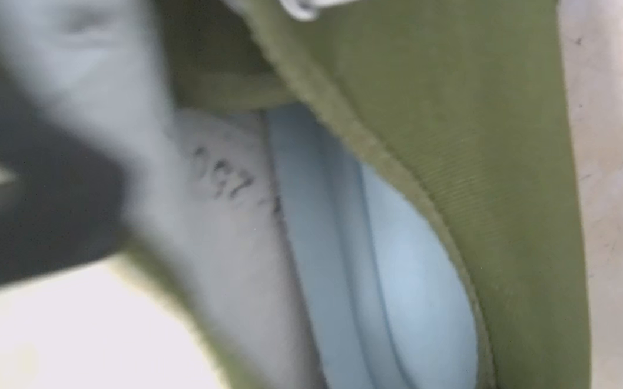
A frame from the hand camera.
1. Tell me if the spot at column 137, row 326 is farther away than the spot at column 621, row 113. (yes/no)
Yes.
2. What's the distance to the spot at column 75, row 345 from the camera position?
It's 7.3 in away.
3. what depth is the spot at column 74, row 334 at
7.3 in or so.
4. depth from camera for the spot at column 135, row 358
Close to 6.9 in.
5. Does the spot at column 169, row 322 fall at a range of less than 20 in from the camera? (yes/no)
Yes.
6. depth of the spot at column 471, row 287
Around 3.5 in.
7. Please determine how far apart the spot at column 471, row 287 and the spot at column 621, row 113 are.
They're about 2.8 in apart.
